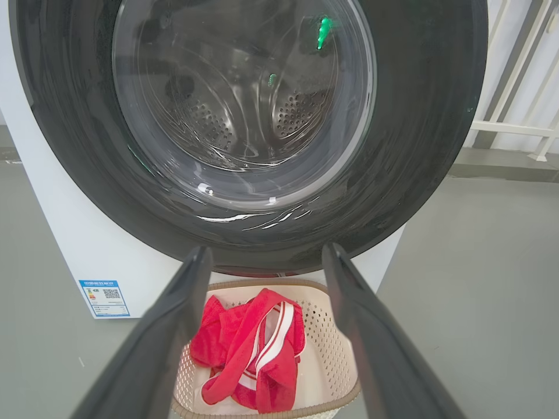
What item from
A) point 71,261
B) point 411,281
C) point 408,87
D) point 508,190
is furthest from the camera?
point 508,190

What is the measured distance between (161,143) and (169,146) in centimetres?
1.3

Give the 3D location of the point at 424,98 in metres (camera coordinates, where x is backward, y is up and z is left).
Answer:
(-0.300, 0.119, -0.156)

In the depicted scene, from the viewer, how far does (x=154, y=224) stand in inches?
15.85

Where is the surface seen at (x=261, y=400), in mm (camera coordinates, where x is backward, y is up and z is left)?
(-388, -260, 24)

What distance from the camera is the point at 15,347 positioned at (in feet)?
1.66

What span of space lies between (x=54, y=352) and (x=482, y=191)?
147.1 centimetres

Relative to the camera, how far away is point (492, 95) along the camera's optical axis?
1309mm

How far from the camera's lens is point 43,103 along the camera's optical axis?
0.28 meters

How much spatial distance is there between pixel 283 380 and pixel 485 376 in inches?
16.52

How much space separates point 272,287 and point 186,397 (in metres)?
0.21

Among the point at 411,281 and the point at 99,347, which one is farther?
the point at 411,281

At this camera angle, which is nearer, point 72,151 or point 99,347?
point 72,151

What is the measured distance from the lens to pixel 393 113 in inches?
13.03

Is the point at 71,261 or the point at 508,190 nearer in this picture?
the point at 71,261

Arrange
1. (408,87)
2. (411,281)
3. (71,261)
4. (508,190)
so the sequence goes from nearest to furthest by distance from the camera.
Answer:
(408,87) → (71,261) → (411,281) → (508,190)

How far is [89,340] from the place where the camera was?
534mm

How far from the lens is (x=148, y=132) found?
37.8 cm

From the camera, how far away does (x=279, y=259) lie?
1.375ft

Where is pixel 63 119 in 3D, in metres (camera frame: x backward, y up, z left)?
(-0.307, 0.102, 0.243)

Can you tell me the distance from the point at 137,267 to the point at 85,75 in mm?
308

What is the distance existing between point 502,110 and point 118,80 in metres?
1.66

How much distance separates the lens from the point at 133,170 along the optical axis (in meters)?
0.37
